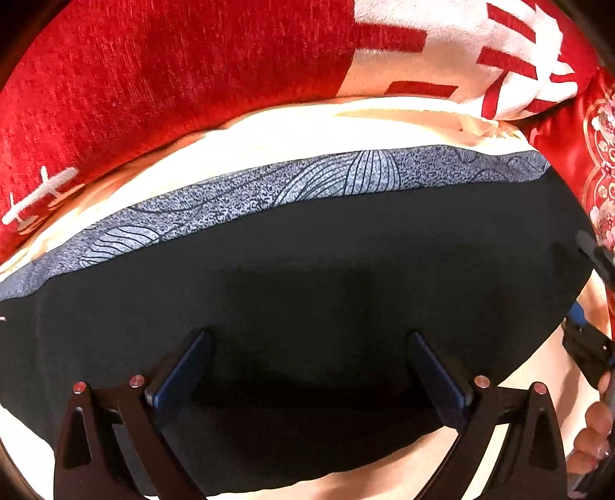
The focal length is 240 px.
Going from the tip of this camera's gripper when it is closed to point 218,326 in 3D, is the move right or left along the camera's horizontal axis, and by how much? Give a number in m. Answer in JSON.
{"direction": "left", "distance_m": 0.041}

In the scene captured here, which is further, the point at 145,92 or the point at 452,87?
the point at 452,87

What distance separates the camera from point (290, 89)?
0.424 feet

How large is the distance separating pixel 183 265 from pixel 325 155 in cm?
9.8

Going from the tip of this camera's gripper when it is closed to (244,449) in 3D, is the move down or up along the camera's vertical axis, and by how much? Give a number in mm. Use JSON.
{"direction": "down", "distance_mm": 47}

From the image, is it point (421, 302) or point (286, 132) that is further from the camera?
point (286, 132)

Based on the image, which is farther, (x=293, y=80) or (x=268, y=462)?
(x=293, y=80)

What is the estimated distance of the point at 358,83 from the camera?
0.14 m

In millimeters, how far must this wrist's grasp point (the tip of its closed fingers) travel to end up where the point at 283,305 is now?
32

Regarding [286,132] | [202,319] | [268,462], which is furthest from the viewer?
[286,132]

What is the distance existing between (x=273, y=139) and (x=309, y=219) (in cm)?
6.9

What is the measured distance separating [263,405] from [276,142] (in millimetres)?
151

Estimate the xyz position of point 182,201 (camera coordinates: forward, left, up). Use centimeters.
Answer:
(11.7, 7.2, 3.4)

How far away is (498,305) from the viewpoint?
0.10 metres

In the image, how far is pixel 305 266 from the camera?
0.11 m

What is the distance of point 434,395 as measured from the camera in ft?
0.24

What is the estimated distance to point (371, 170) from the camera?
0.405ft

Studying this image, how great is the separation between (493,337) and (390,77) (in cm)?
18.7

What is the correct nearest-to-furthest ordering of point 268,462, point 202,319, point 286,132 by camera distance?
point 268,462 < point 202,319 < point 286,132

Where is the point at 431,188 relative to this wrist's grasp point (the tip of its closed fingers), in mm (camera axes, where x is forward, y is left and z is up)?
(0, -78, 82)

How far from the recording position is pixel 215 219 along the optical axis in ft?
0.40

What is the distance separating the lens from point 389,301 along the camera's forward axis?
0.339ft

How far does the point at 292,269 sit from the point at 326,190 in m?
0.05

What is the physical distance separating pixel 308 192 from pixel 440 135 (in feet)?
0.42

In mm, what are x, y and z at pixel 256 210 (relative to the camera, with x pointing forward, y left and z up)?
(123, 28, 27)

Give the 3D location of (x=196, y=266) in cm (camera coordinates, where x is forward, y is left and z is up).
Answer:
(11.2, 5.8, -0.2)

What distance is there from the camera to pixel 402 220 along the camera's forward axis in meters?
0.12
